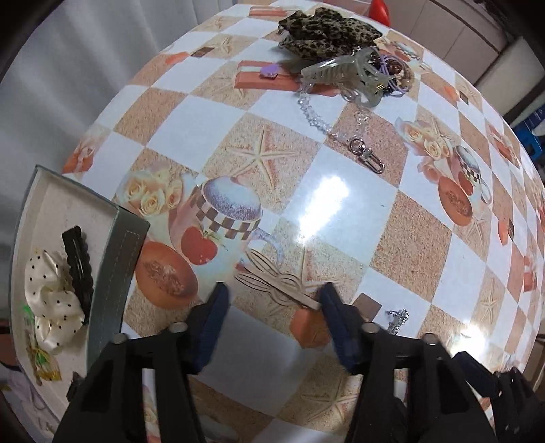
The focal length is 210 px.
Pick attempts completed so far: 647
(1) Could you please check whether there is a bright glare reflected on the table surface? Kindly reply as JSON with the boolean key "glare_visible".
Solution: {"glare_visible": true}
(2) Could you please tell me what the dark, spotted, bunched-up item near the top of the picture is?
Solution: a scrunchie
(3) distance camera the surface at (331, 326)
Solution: Approx. 0.095 m.
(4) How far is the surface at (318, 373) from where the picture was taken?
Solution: Approx. 0.115 m.
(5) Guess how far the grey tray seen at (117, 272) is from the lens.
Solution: Approx. 0.108 m.
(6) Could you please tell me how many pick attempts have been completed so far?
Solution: 647 pick attempts
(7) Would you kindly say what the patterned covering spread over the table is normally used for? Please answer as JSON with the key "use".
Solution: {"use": "protecting and decorating a table"}
